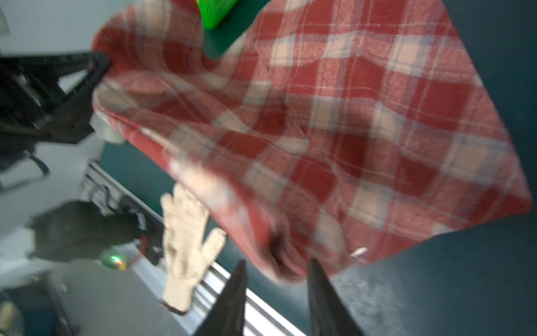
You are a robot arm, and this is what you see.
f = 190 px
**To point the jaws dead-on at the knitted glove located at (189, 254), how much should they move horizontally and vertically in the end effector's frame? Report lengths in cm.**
left by 15.3 and down by 21.0

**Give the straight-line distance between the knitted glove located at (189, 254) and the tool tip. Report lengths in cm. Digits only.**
31.6

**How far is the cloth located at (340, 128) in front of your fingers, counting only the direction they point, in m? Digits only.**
0.191

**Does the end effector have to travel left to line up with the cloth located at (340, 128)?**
No.

